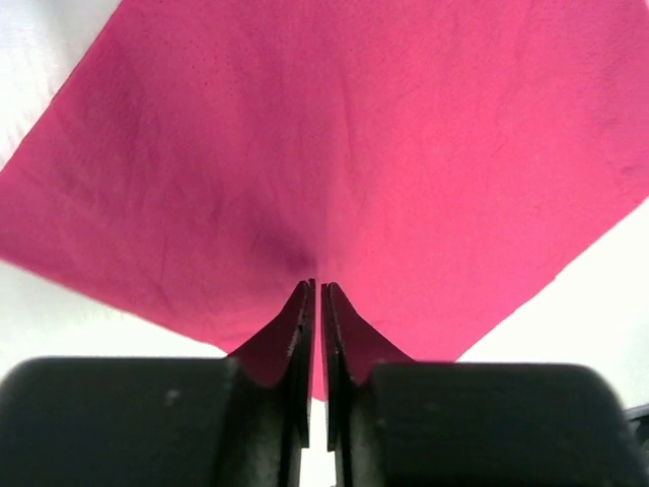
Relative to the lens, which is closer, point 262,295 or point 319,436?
point 262,295

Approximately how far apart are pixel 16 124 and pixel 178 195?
0.149ft

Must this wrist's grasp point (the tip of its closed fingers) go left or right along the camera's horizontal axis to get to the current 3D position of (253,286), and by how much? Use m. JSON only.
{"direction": "left", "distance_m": 0.025}

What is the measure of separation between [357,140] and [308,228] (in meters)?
0.036

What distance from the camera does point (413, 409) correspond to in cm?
3.2

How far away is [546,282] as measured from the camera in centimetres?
19.9

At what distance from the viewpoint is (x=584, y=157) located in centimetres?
16.5

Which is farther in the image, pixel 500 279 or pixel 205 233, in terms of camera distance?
pixel 500 279

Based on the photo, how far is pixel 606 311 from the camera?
9.04 inches

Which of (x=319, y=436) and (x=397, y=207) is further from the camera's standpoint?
(x=319, y=436)

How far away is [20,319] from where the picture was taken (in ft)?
0.446

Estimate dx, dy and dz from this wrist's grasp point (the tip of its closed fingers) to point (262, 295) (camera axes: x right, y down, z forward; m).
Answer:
(-0.022, 0.002, 0.008)

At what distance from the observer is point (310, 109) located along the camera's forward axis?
125 millimetres

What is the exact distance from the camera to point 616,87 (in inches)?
5.94

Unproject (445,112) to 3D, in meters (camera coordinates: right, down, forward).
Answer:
(0.042, -0.046, 0.138)

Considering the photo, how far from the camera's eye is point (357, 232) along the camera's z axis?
15.4 cm

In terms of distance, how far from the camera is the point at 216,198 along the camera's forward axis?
5.18 inches

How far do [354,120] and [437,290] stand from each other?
9.1 cm

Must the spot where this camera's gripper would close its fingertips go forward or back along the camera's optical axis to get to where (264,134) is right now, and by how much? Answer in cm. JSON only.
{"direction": "back", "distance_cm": 2.4}

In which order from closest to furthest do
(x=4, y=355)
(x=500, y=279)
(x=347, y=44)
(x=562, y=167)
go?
1. (x=347, y=44)
2. (x=4, y=355)
3. (x=562, y=167)
4. (x=500, y=279)

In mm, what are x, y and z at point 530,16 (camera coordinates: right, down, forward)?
(67, -74, 128)

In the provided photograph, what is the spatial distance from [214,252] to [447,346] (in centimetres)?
13.0

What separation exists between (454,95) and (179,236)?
0.105 metres

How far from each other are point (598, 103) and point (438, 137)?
68mm

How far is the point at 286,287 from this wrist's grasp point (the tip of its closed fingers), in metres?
0.015

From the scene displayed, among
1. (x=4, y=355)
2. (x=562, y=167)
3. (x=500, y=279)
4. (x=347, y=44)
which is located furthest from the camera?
(x=500, y=279)

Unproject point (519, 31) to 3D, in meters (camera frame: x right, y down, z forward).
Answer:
(0.064, -0.070, 0.130)
